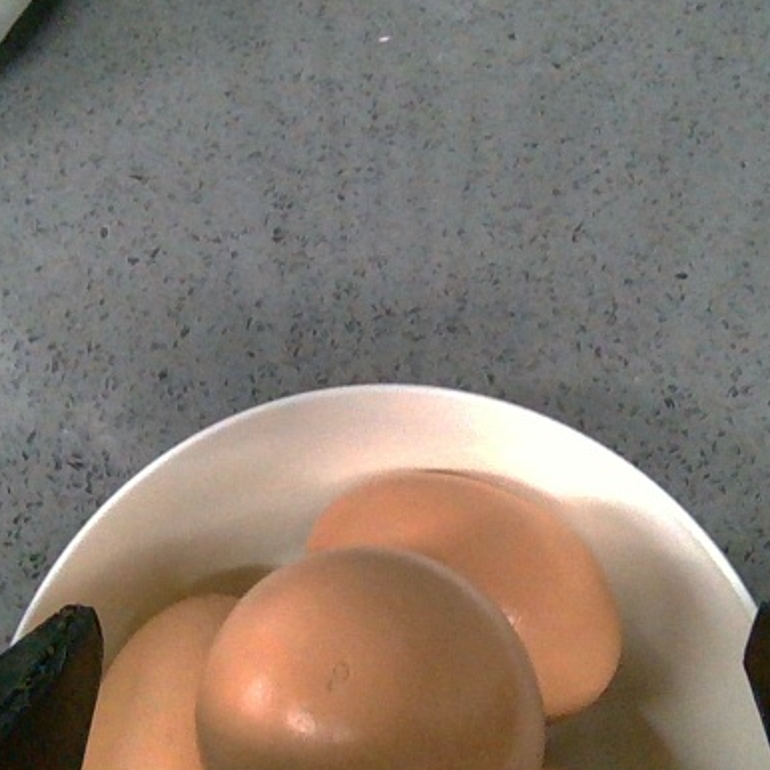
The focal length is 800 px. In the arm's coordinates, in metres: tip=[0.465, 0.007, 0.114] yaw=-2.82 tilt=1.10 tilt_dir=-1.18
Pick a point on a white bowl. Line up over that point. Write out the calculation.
White bowl: at (222, 509)
Spot straight below the gripper: (409, 628)
Error right in the picture ≈ -0.033 m
Error up in the picture ≈ 0.031 m
Picture right, in the arm's axes = (cos(yaw), sin(yaw)) = (cos(-2.82), sin(-2.82)) = (-0.949, -0.316)
Picture up, in the arm's axes = (-sin(yaw), cos(yaw)) = (0.316, -0.949)
Move = error right * picture right + error up * picture up = -0.033 * (-0.949, -0.316) + 0.031 * (0.316, -0.949) = (0.041, -0.019) m
Goal = tip + move = (0.465, 0.007) + (0.041, -0.019) = (0.506, -0.012) m
Length of the move = sqrt(0.041^2 + (-0.019)^2) = 0.045 m
Lined up to begin with (within 0.02 m)? 0.045 >= 0.02, so no
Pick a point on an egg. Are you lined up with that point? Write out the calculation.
Egg: at (374, 719)
Spot straight below the gripper: (409, 628)
Error right in the picture ≈ -0.004 m
Error up in the picture ≈ -0.015 m
Picture right, in the arm's axes = (cos(yaw), sin(yaw)) = (cos(-2.82), sin(-2.82)) = (-0.949, -0.316)
Picture up, in the arm's axes = (-sin(yaw), cos(yaw)) = (0.316, -0.949)
Move = error right * picture right + error up * picture up = -0.004 * (-0.949, -0.316) + (-0.015) * (0.316, -0.949) = (-0.001, 0.015) m
Goal = tip + move = (0.465, 0.007) + (-0.001, 0.015) = (0.464, 0.022) m
Length of the move = sqrt((-0.001)^2 + 0.015^2) = 0.015 m
Lined up (within 0.02 m)? 0.015 < 0.02, so yes
